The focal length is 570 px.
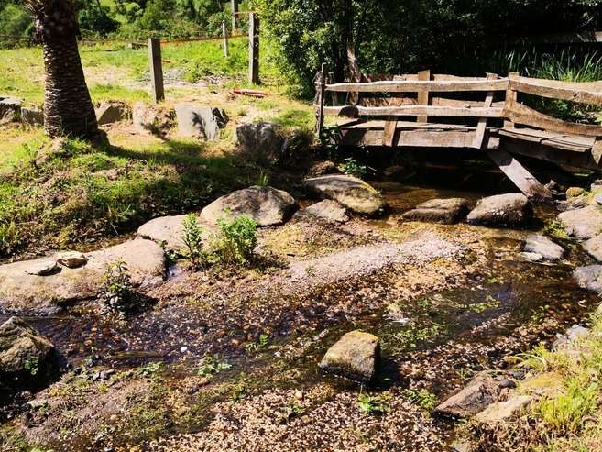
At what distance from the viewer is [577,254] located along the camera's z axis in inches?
309

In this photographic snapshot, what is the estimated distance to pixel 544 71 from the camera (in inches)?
518

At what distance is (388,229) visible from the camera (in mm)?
8941

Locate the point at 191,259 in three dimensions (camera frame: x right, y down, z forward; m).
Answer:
(-1.50, 0.47, 7.78)

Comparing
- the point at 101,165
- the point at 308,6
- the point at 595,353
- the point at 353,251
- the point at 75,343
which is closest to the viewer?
the point at 595,353

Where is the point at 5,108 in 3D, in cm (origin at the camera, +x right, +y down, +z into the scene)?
(-630, -250, 1195)

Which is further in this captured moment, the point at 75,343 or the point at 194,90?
the point at 194,90

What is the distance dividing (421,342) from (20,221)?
608 cm

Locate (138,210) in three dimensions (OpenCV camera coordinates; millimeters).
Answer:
(-2604, -249, 9050)

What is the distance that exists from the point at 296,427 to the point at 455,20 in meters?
11.5

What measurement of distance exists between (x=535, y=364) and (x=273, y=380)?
2.39 metres

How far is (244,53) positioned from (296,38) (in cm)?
531

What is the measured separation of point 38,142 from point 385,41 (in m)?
8.03

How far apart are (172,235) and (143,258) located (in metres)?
0.73

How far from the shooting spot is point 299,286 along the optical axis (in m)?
7.12

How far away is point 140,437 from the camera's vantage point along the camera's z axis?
4.63 m

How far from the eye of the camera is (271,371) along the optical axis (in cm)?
550

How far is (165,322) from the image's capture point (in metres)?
6.41

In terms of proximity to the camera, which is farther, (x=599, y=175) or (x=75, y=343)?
(x=599, y=175)

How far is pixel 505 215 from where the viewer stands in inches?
351

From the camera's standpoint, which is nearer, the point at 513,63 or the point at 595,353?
the point at 595,353

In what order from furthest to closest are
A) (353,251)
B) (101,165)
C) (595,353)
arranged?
1. (101,165)
2. (353,251)
3. (595,353)

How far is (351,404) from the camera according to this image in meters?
4.97
